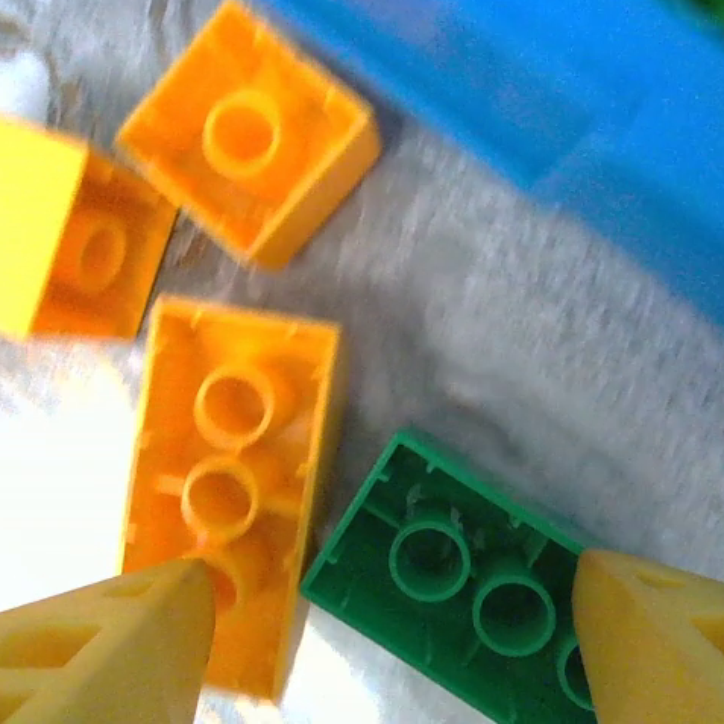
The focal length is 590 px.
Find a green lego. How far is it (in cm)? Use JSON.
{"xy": [448, 572], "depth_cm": 10.4}
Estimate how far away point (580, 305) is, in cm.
11.4
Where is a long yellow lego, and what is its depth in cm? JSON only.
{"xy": [29, 237], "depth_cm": 9.1}
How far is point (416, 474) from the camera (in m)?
0.111
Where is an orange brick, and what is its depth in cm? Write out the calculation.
Location: (249, 135)
Opposite edges: (169, 72), (334, 208)
Size in the image = √((334 − 169)² + (208 − 72)²) = 214 px
Actual size ≈ 3.5 cm
Distance = focal length × actual size ÷ size in the image = 590 × 3.5 ÷ 214 = 9.6 cm
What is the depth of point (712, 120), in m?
0.058
